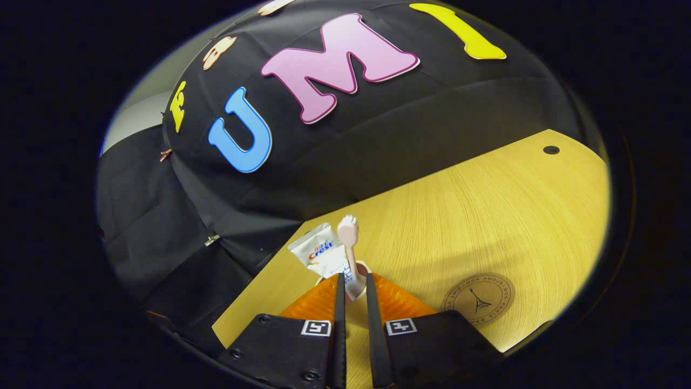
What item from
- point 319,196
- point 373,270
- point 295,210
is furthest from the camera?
point 295,210

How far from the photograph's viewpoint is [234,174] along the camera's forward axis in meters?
0.64

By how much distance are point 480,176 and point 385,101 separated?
312 mm

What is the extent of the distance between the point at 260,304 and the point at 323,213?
0.47 meters

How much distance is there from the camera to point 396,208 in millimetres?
442

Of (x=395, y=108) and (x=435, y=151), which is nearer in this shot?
(x=395, y=108)

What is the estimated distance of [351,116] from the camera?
41.5 cm

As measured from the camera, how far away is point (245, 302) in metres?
0.44

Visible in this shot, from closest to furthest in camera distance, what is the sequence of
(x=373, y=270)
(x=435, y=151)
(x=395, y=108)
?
(x=373, y=270) < (x=395, y=108) < (x=435, y=151)

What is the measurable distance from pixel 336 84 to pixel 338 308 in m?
0.49

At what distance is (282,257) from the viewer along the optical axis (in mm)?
636

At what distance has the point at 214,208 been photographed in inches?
30.50

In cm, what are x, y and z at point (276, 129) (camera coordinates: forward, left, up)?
(47.7, 22.3, 25.0)

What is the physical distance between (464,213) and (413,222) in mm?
112

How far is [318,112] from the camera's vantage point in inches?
16.54

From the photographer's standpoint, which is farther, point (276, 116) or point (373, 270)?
point (276, 116)

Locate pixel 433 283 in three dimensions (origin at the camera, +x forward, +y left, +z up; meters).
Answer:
(0.190, -0.119, -0.131)

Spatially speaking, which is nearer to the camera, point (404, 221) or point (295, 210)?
point (404, 221)

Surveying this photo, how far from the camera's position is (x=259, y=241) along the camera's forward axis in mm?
823

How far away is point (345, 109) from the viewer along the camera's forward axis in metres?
0.40

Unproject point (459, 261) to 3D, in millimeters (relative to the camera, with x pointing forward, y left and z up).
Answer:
(193, -159, -100)

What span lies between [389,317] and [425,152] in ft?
1.54

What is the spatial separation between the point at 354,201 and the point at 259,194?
16.27 inches
